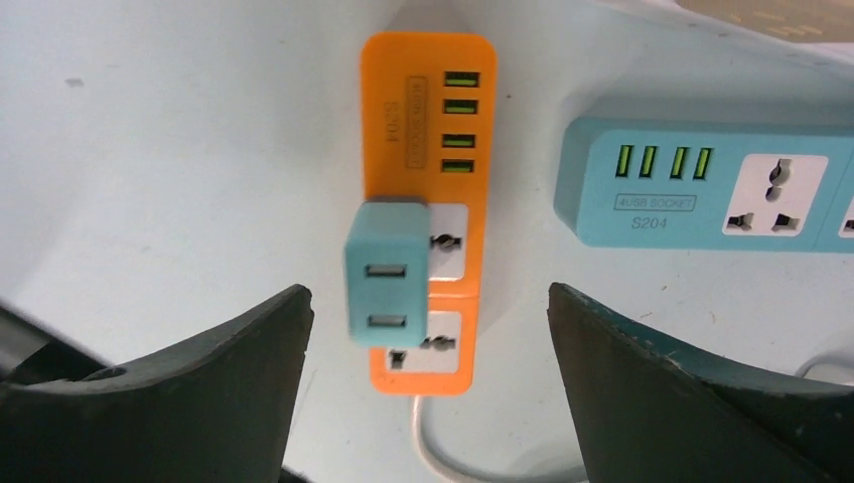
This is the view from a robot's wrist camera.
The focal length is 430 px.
Operator: If the white plug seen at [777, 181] were moved to the opposite side of the gripper, would it then be to the right of the gripper from the camera's view?
Robot: no
Operator: If y increases upward from the bottom of the image, is the y of the white plug minus the y of the orange power strip seen at [428, 70] negative or positive?
Robot: negative
Operator: If this photo were rotated 180 degrees, would the white plug end up right of centre?
Robot: no
Operator: If the blue power strip seen at [671, 185] switched sides relative to the gripper, would it end up on the camera's right?
Robot: no
Operator: If the image were flipped left-to-right, on which side of the blue power strip seen at [671, 185] would the orange power strip seen at [428, 70] be, right or left?
Robot: right
